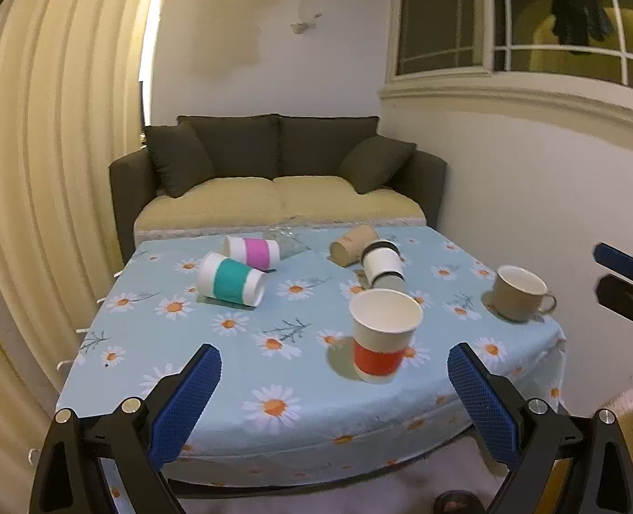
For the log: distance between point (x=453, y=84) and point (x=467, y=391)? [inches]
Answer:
48.9 inches
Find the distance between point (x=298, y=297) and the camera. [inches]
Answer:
17.7 inches
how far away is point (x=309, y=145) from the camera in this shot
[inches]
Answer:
55.1 inches
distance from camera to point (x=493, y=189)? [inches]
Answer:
33.3 inches
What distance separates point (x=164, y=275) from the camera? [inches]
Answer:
19.1 inches
